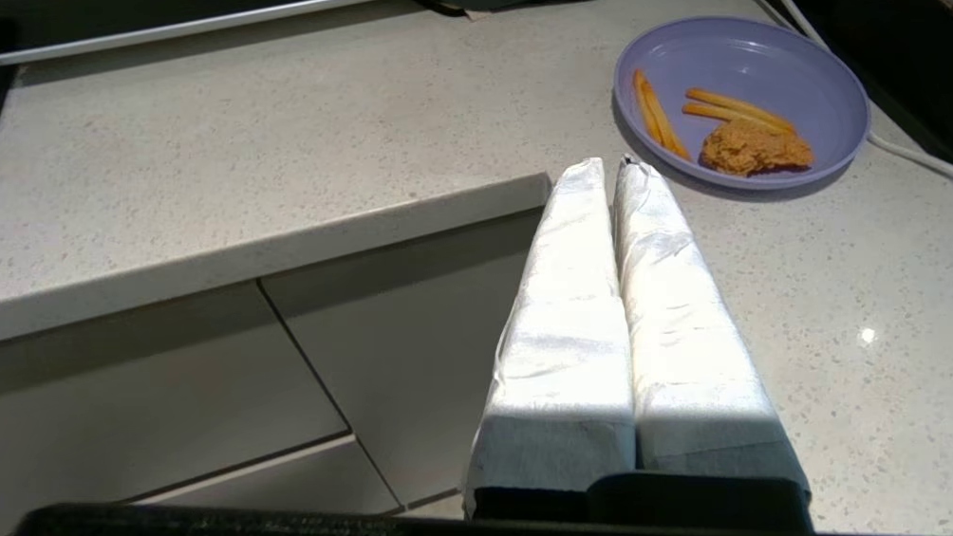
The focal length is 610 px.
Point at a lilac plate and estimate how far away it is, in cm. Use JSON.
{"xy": [737, 57], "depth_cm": 53.5}
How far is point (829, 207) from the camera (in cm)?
43.4
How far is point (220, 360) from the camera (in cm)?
49.2
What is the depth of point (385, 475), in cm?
78.8
